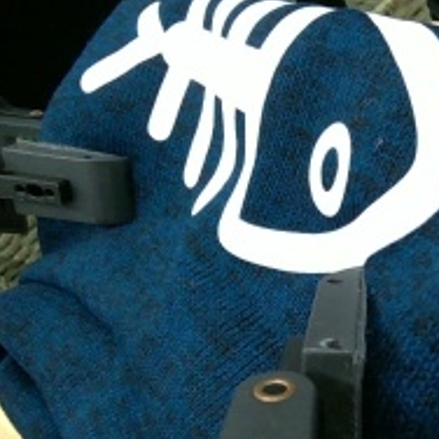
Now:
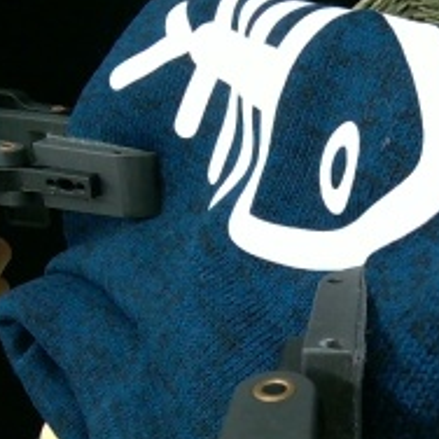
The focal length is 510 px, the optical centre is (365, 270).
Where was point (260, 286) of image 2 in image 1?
moved
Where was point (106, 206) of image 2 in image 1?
moved
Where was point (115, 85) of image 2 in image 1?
moved
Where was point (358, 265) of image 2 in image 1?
moved
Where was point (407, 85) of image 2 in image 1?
moved
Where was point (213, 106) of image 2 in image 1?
moved
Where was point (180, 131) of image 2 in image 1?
moved
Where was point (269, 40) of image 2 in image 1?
moved
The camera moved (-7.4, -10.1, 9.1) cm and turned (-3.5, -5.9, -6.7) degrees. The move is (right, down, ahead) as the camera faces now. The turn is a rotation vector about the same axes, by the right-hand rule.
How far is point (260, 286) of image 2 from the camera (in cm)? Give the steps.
In image 1: it moved, so can't triangulate
Depth ≈ 12.8 cm
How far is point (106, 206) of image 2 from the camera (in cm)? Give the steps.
In image 1: it moved, so can't triangulate
Depth ≈ 18.1 cm
